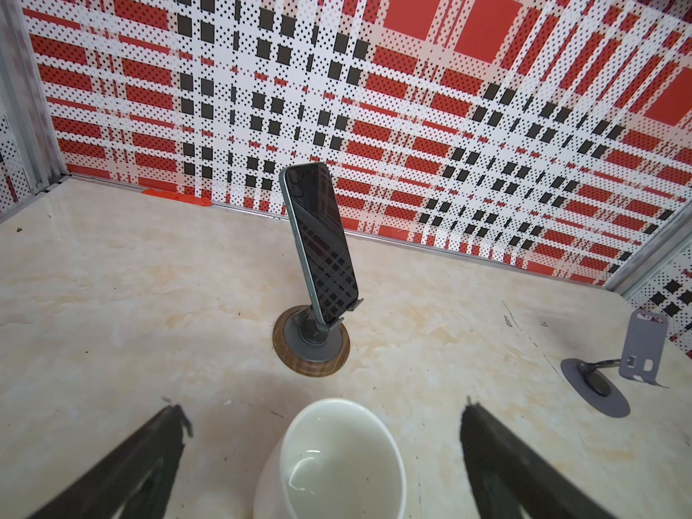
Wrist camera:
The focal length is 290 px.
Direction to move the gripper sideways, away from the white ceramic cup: left.
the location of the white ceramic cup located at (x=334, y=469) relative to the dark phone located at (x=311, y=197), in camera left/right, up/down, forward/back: 20 millimetres to the right, 217 millimetres down and 43 millimetres back
